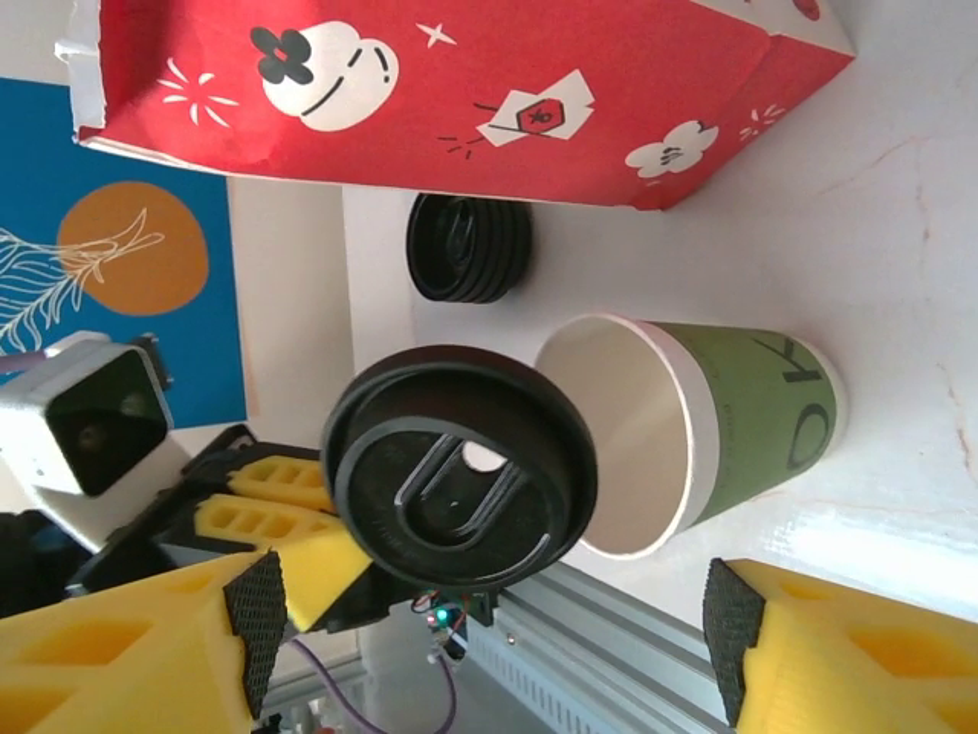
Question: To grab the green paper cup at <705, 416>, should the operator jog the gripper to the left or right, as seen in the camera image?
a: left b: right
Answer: b

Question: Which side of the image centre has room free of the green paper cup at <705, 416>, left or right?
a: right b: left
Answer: b

